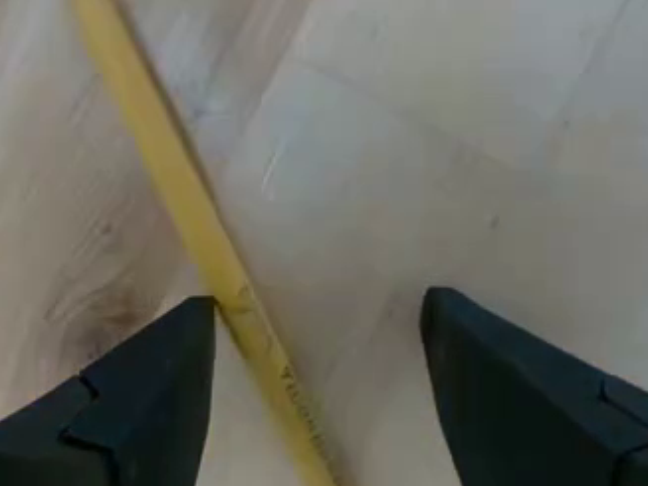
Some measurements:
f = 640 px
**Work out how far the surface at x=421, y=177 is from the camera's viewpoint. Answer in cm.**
9.3 cm from the camera.

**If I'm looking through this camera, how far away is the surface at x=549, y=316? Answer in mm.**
Its depth is about 98 mm.

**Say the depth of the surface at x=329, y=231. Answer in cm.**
About 9.6 cm.

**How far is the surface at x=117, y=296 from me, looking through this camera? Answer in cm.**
Its depth is about 10.2 cm.

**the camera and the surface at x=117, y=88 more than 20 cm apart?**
no

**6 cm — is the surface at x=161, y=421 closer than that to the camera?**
no

